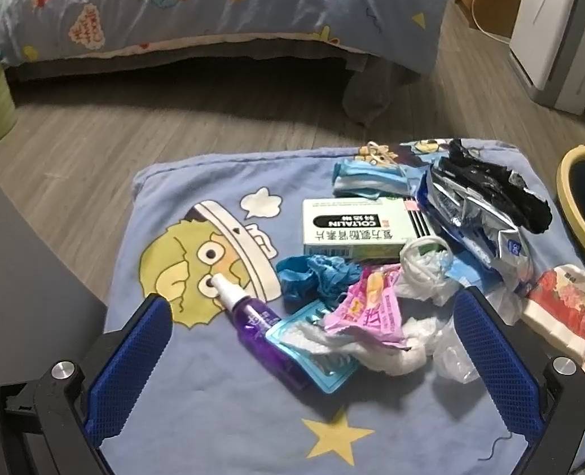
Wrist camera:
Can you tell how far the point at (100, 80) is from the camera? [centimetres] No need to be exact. 103 cm.
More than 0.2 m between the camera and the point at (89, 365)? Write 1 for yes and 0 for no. 0
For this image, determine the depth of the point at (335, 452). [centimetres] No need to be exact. 24 cm.
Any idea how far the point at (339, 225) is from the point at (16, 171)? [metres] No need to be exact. 1.00 m.
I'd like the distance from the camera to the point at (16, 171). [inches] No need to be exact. 31 in.
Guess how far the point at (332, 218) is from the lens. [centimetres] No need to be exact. 34 cm.
